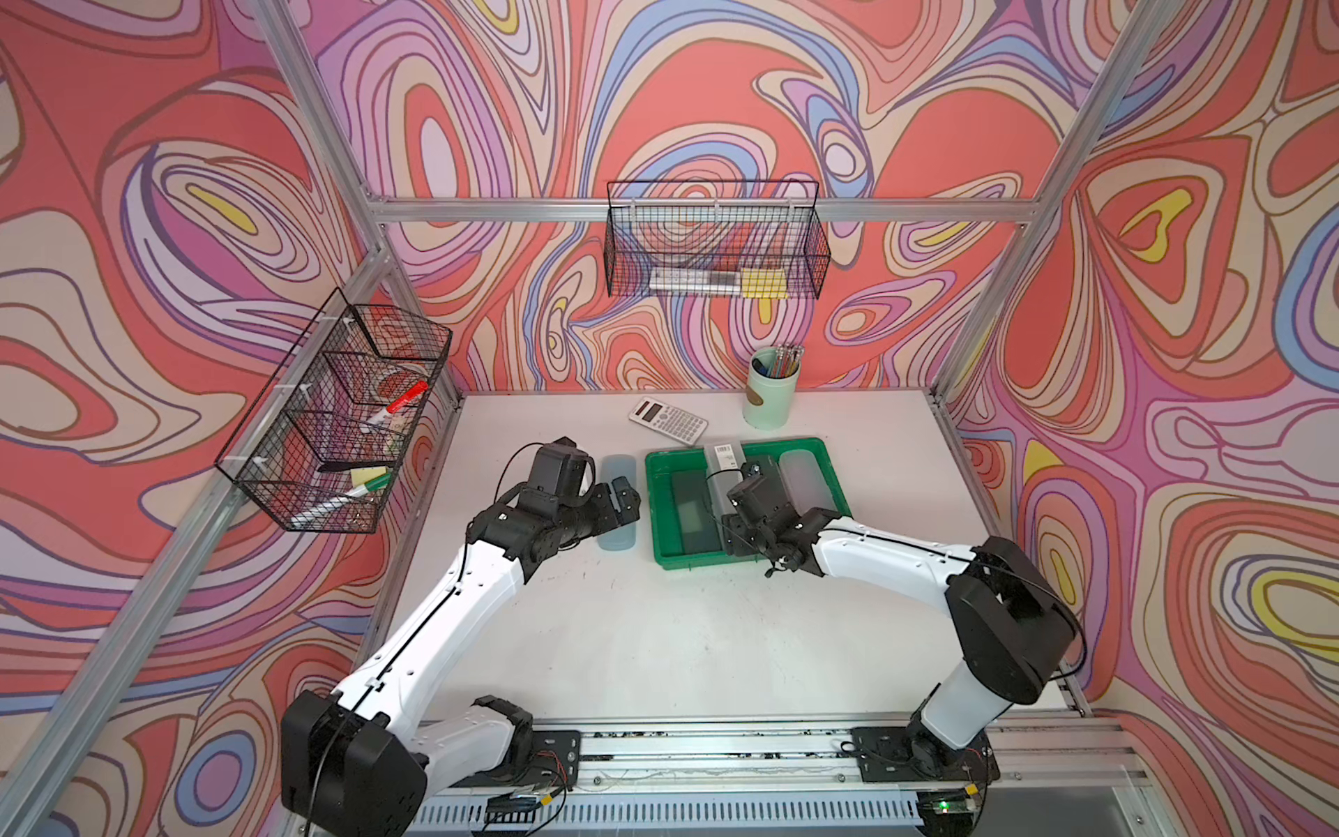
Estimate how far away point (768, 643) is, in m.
0.860
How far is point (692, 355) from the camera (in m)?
1.193
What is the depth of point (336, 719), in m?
0.429
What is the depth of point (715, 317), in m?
1.120
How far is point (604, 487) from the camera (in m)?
0.708
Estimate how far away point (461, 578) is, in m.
0.494
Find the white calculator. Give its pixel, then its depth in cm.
(683, 426), 115.0 cm
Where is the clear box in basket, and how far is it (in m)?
(717, 280), 0.836 m
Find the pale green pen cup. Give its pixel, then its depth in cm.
(768, 402), 109.3 cm
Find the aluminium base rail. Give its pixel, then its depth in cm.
(641, 776), 74.0 cm
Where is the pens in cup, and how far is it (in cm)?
(787, 358), 106.3 cm
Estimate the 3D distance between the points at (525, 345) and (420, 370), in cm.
31.3
